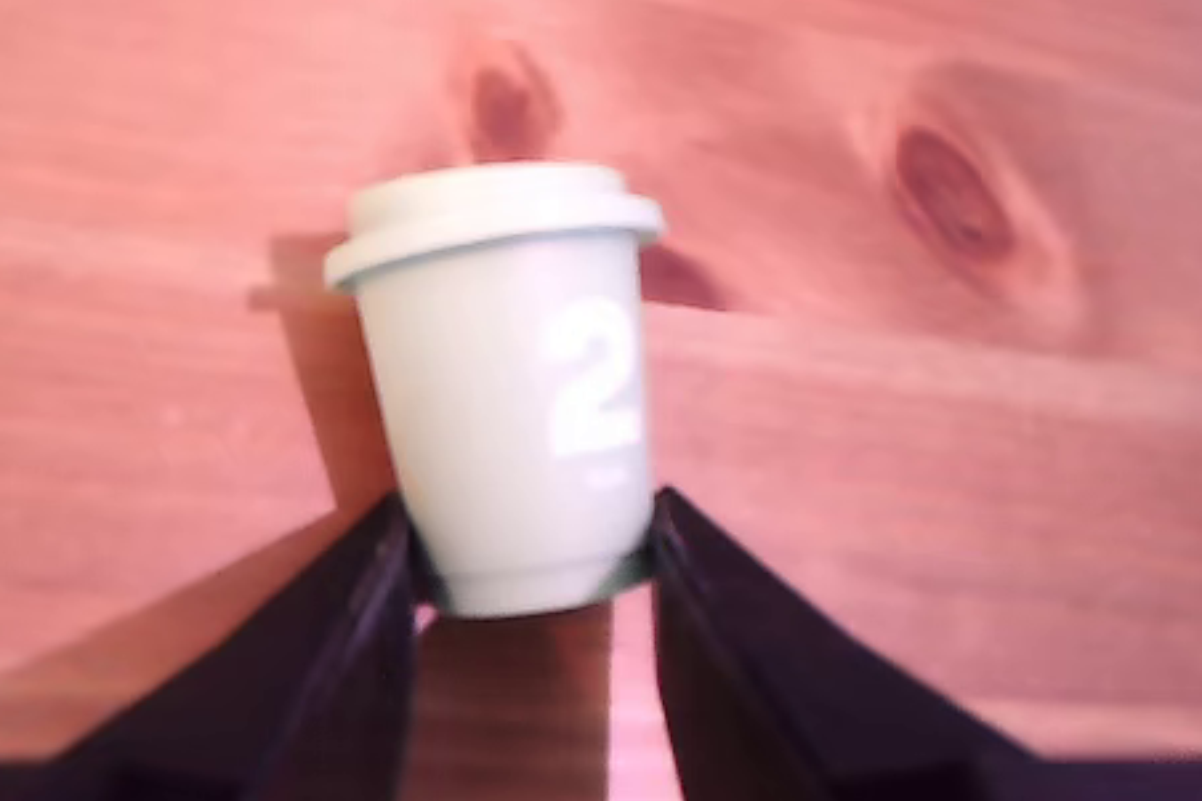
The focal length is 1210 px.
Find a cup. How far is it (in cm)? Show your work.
Pixel: (490, 272)
Edges: (493, 166), (493, 616)
Span in the image = 616 - 166 = 450 px
Real span ~ 4.3 cm
Depth = focal length * real span / span in the image = 1210 * 4.3 / 450 = 11.6 cm
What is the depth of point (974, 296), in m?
0.17
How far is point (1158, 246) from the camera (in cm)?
18.2
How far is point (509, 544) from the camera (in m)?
0.12
